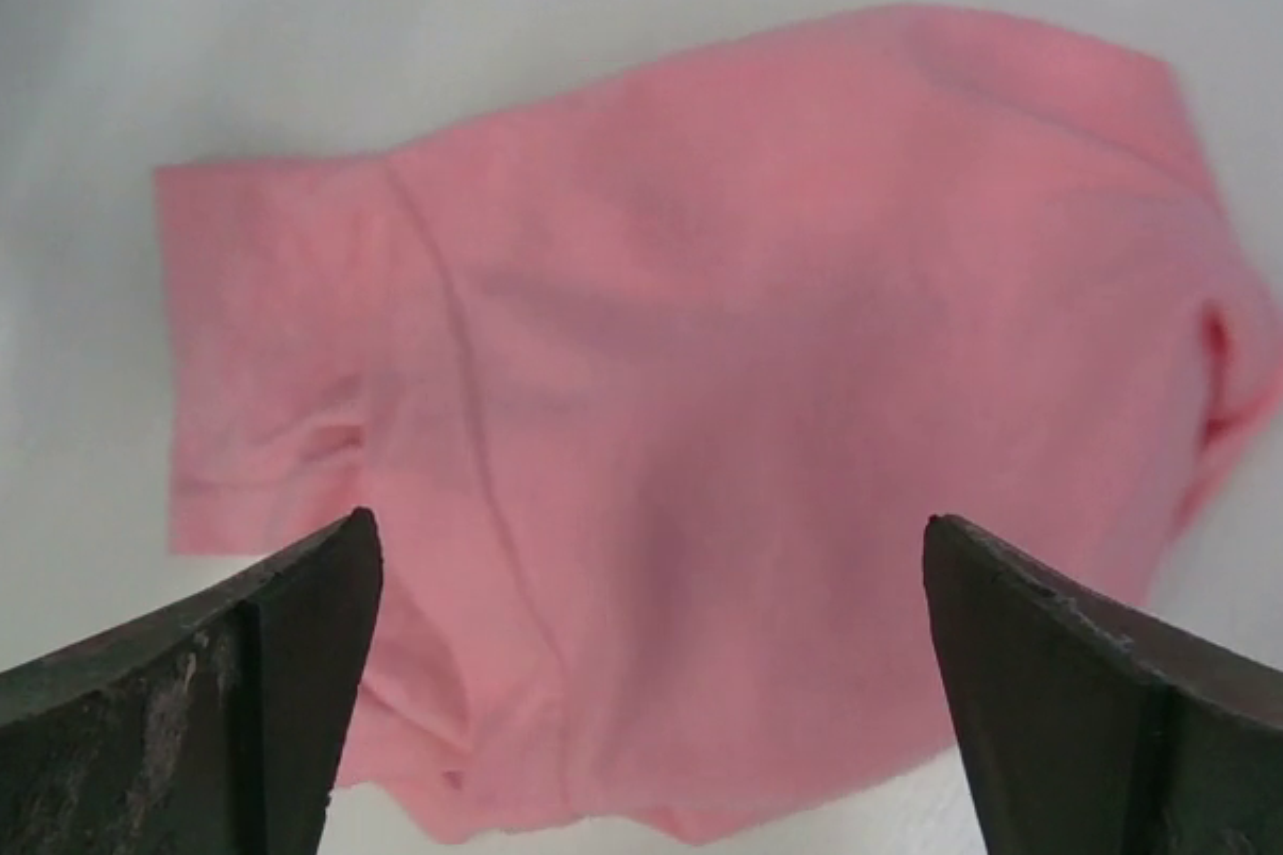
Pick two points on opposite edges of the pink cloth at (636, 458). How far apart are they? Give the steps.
Real span ≈ 33.4 cm
Opposite edges: (225, 552), (1279, 312)
Span in pixels = sqrt((1279 - 225)^2 + (552 - 312)^2) = 1081 px
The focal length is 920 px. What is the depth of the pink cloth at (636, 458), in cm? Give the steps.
Depth = focal length * real span / span in pixels = 920 * 33.4 / 1081 = 28.4 cm
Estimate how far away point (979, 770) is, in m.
0.125
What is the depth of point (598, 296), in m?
0.294
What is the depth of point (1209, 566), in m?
0.261
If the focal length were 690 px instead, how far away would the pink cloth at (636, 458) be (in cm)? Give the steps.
Depth = focal length * real span / span in pixels = 690 * 33.4 / 1081 = 21.3 cm
